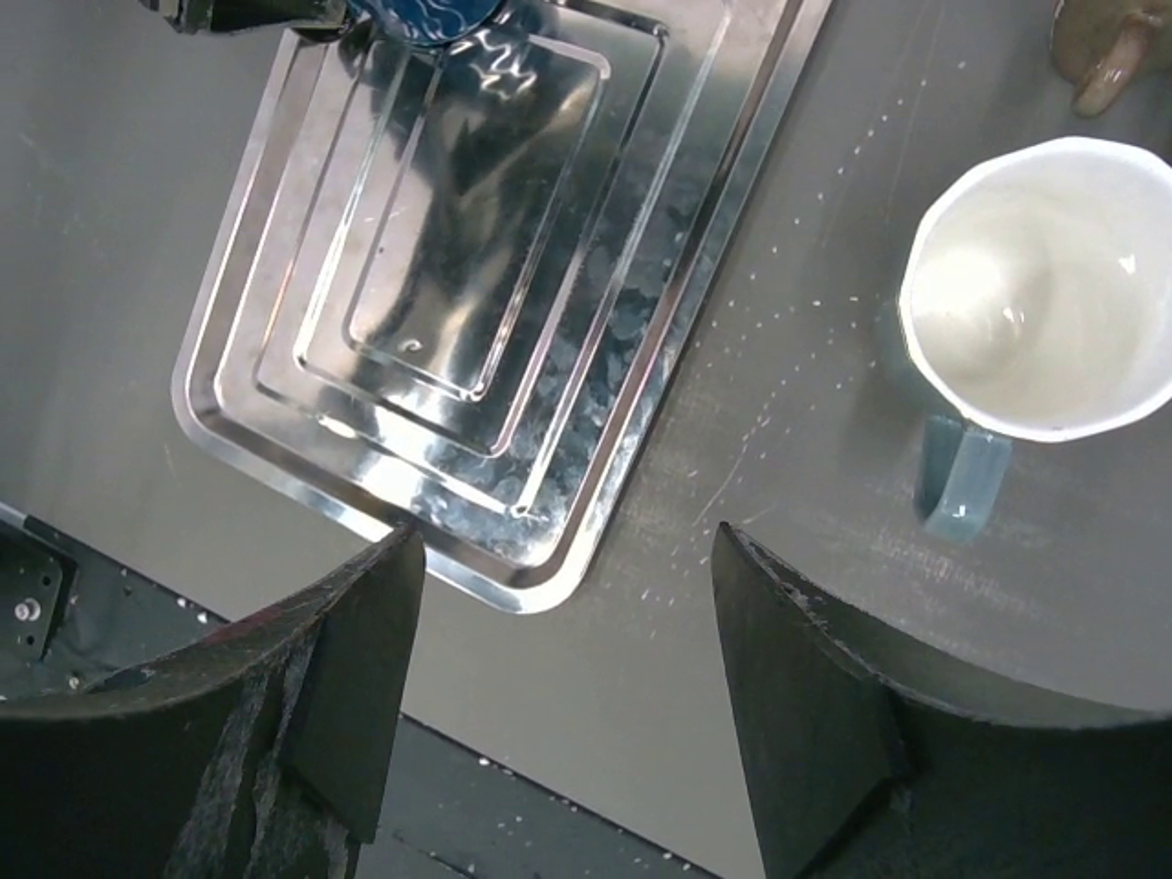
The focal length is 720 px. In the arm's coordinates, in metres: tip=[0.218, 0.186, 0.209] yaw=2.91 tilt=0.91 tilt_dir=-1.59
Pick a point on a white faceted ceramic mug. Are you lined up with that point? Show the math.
White faceted ceramic mug: at (1035, 293)
Where the gripper would land, going straight down: (683, 493)
Gap right in the image ≈ 0.145 m
Gap up in the image ≈ 0.085 m
Image right, in the arm's axes = (cos(yaw), sin(yaw)) = (cos(2.91), sin(2.91)) = (-0.973, 0.230)
Image up, in the arm's axes = (-sin(yaw), cos(yaw)) = (-0.230, -0.973)
Move = gap right × image right + gap up × image up = 0.145 × (-0.973, 0.230) + 0.085 × (-0.230, -0.973) = (-0.161, -0.049) m
Target = tip + move = (0.218, 0.186) + (-0.161, -0.049) = (0.057, 0.137) m
Length of the move = √((-0.161)² + (-0.049)²) = 0.168 m
Lined up (within 0.02 m)? 0.168 ≥ 0.02, so no
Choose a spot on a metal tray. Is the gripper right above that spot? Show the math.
Metal tray: at (473, 233)
Where the gripper would land, going straight down: (683, 493)
Gap right in the image ≈ -0.105 m
Gap up in the image ≈ 0.129 m
Image right, in the arm's axes = (cos(yaw), sin(yaw)) = (cos(2.91), sin(2.91)) = (-0.973, 0.230)
Image up, in the arm's axes = (-sin(yaw), cos(yaw)) = (-0.230, -0.973)
Move = gap right × image right + gap up × image up = -0.105 × (-0.973, 0.230) + 0.129 × (-0.230, -0.973) = (0.072, -0.150) m
Target = tip + move = (0.218, 0.186) + (0.072, -0.150) = (0.290, 0.036) m
Length of the move = √(0.072² + (-0.150)²) = 0.166 m
Lined up (within 0.02 m)? 0.166 ≥ 0.02, so no
